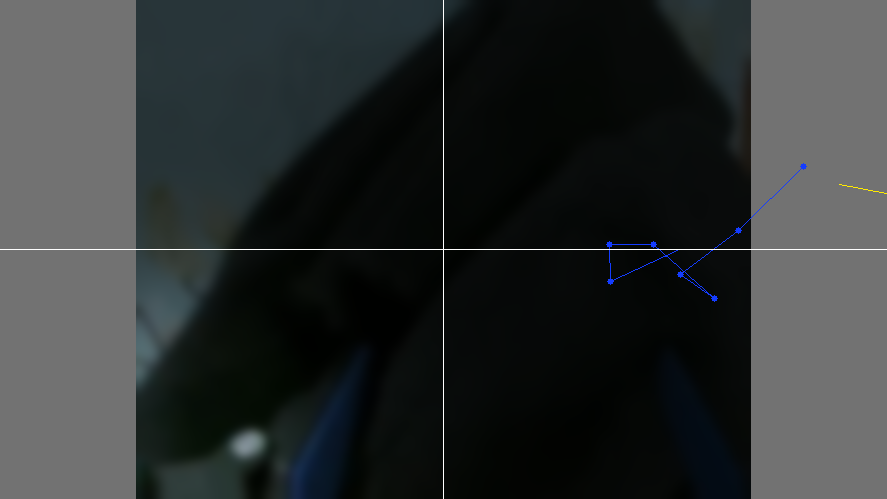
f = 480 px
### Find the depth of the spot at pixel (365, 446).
about 10.5 centimeters

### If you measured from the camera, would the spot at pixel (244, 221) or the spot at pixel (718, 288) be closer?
the spot at pixel (718, 288)

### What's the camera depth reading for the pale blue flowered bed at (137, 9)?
about 13.6 centimeters

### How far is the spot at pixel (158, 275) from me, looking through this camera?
about 13.4 centimeters

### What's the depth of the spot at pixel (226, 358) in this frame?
about 12.7 centimeters

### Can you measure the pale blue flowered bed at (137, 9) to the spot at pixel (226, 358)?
about 12.8 centimeters

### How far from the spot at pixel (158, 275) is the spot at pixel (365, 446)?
about 8.6 centimeters

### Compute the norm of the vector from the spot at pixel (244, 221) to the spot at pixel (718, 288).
about 14.2 centimeters

